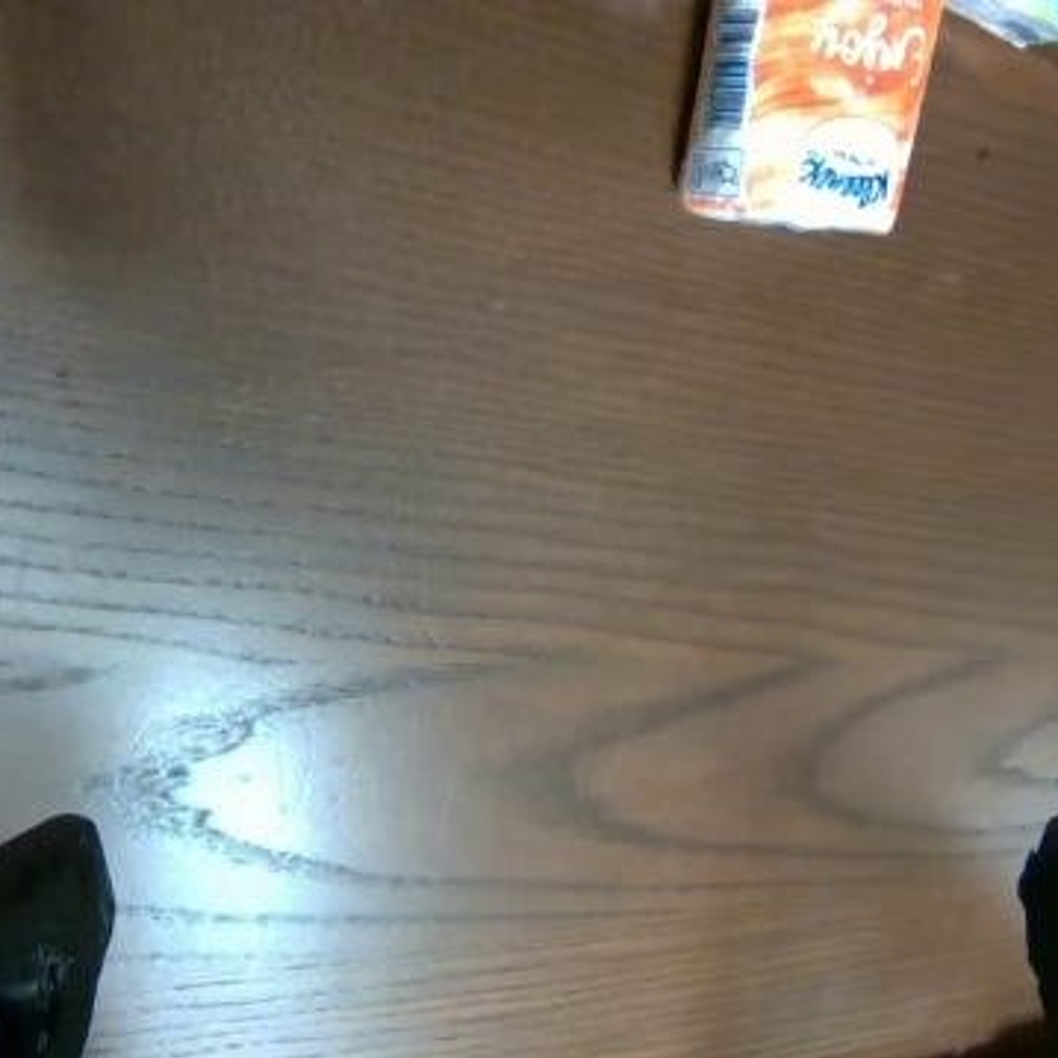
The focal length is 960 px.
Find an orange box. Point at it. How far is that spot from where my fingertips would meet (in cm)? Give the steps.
Where the fingertips would meet: at (547, 871), depth ~ 9.5 cm
Orange box: at (817, 63), depth ~ 22.0 cm
Ahead = object depth - fingertip depth = 22.0 - 9.5 = 12.5 cm
Right of the fingertips ~ 6.1 cm
Down from the fingertips ~ -14.3 cm
Distance = sqrt(ahead**2 + right**2 + down**2) = sqrt(12.5**2 + 6.1**2 + (-14.3)**2) = 19.9 cm
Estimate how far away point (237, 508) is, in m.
0.233
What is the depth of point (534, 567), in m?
0.272
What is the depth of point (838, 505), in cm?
31.0
